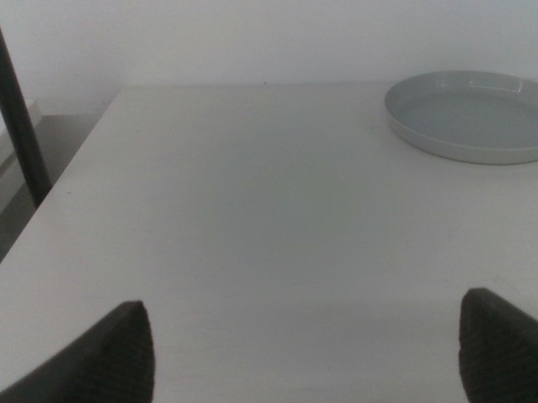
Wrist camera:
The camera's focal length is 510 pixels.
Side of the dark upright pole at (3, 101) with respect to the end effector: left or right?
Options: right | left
left
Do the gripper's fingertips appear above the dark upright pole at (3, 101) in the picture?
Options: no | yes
no
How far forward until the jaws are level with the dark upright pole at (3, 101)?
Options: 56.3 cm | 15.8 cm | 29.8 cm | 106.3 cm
29.8 cm
